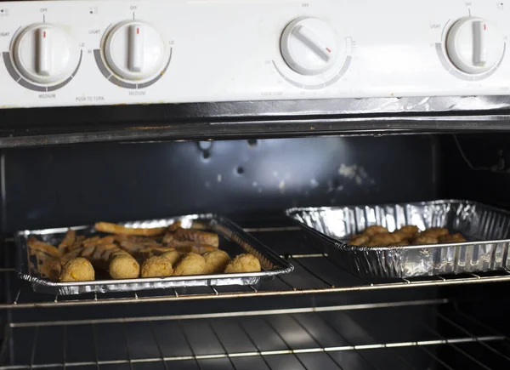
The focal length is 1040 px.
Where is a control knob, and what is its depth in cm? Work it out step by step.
Position in the image: (44, 54)
Endpoints: (16, 37), (71, 69)
Span in pixels = √((71 − 16)² + (69 − 37)²) = 64 px
Physical span ≈ 5.7 cm
Depth = focal length × physical span / span in pixels = 1040 × 5.7 / 64 = 92.6 cm
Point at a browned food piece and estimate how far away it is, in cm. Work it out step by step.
Position in the image: (128, 230)
Endpoints: (94, 226), (164, 232)
Span in pixels = √((164 − 94)² + (232 − 226)²) = 70 px
Physical span ≈ 8.1 cm
Depth = focal length × physical span / span in pixels = 1040 × 8.1 / 70 = 120.3 cm
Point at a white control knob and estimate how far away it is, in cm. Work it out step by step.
Position in the image: (135, 50)
Endpoints: (108, 35), (163, 66)
Span in pixels = √((163 − 108)² + (66 − 35)²) = 63 px
Physical span ≈ 5.7 cm
Depth = focal length × physical span / span in pixels = 1040 × 5.7 / 63 = 94.1 cm
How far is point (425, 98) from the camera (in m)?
1.00
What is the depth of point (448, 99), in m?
1.00
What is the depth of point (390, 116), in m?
1.00
